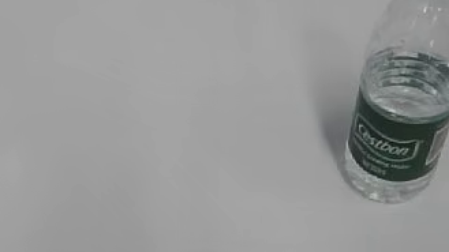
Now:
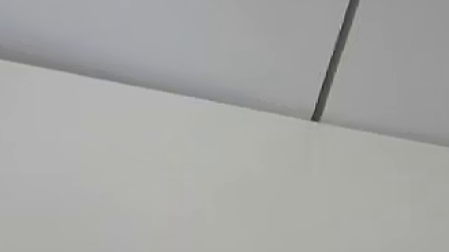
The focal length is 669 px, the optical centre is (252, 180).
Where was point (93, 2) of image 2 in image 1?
out of view
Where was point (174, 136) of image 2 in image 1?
out of view
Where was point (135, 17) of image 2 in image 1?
out of view
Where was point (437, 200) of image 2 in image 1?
out of view
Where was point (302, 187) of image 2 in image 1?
out of view
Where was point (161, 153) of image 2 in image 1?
out of view
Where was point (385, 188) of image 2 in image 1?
out of view
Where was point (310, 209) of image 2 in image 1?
out of view
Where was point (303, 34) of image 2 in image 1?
out of view
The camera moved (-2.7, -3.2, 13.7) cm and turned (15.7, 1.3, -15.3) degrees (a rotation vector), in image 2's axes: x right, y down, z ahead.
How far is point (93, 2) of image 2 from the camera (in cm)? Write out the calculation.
Match in image 1: out of view, so can't triangulate
Depth ~ 56.9 cm
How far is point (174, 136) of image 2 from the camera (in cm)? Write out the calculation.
Match in image 1: out of view, so can't triangulate
Depth ~ 54.9 cm
